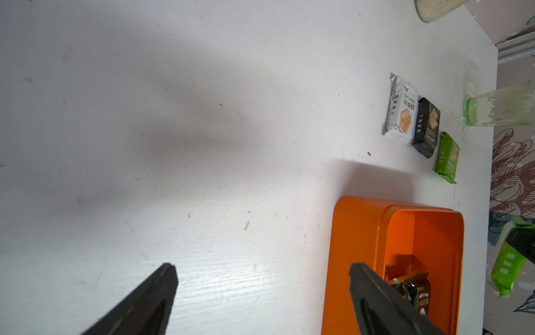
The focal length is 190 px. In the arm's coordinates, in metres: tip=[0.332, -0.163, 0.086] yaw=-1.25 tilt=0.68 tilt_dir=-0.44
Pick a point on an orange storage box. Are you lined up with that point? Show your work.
Orange storage box: at (385, 234)
Where the gripper would land, going straight down: (222, 228)
Gap right in the image ≈ 0.130 m
Gap up in the image ≈ -0.009 m
Image right, in the arm's axes = (cos(yaw), sin(yaw)) = (cos(-1.25), sin(-1.25)) = (0.315, -0.949)
Image up, in the arm's axes = (-sin(yaw), cos(yaw)) = (0.949, 0.315)
Move = gap right × image right + gap up × image up = 0.130 × (0.315, -0.949) + (-0.009) × (0.949, 0.315) = (0.032, -0.126) m
Target = tip + move = (0.332, -0.163) + (0.032, -0.126) = (0.364, -0.289) m
Distance to move = √(0.032² + (-0.126)²) = 0.130 m
Lined up (within 0.02 m)? 0.130 ≥ 0.02, so no
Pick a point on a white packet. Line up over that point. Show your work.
White packet: at (404, 95)
Where the gripper would land, going straight down: (222, 228)
Gap right in the image ≈ 0.249 m
Gap up in the image ≈ 0.138 m
Image right, in the arm's axes = (cos(yaw), sin(yaw)) = (cos(-1.25), sin(-1.25)) = (0.315, -0.949)
Image up, in the arm's axes = (-sin(yaw), cos(yaw)) = (0.949, 0.315)
Move = gap right × image right + gap up × image up = 0.249 × (0.315, -0.949) + 0.138 × (0.949, 0.315) = (0.209, -0.193) m
Target = tip + move = (0.332, -0.163) + (0.209, -0.193) = (0.541, -0.356) m
Distance to move = √(0.209² + (-0.193)²) = 0.284 m
Lined up already (within 0.02 m)? 0.284 ≥ 0.02, so no
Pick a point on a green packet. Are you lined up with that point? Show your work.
Green packet: at (448, 152)
Where the gripper would land, going straight down: (222, 228)
Gap right in the image ≈ 0.400 m
Gap up in the image ≈ 0.068 m
Image right, in the arm's axes = (cos(yaw), sin(yaw)) = (cos(-1.25), sin(-1.25)) = (0.315, -0.949)
Image up, in the arm's axes = (-sin(yaw), cos(yaw)) = (0.949, 0.315)
Move = gap right × image right + gap up × image up = 0.400 × (0.315, -0.949) + 0.068 × (0.949, 0.315) = (0.191, -0.358) m
Target = tip + move = (0.332, -0.163) + (0.191, -0.358) = (0.523, -0.521) m
Distance to move = √(0.191² + (-0.358)²) = 0.406 m
Lined up (within 0.02 m)? 0.406 ≥ 0.02, so no
